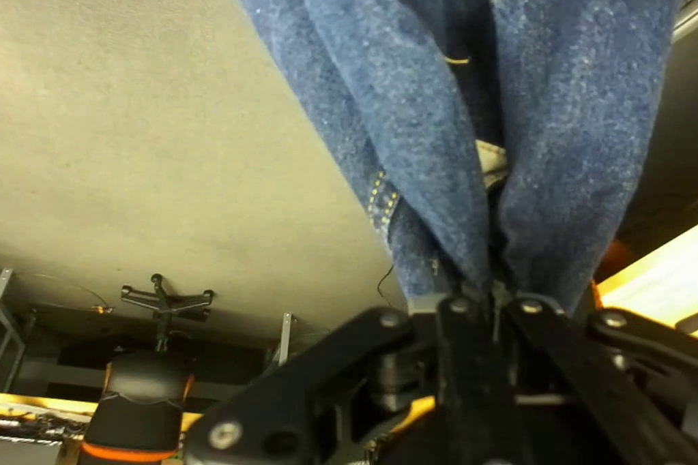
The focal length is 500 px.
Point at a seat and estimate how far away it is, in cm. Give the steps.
Pixel: (134, 428)
Edges: (99, 403), (181, 421)
Apparent size = sqrt((181 - 99)^2 + (421 - 403)^2) = 84 px
Physical size: about 48.0 cm
Depth = focal length * physical size / apparent size = 500 * 48.0 / 84 = 285.7 cm
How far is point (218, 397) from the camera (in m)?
4.162
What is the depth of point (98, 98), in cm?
201.1
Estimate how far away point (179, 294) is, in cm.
357.6
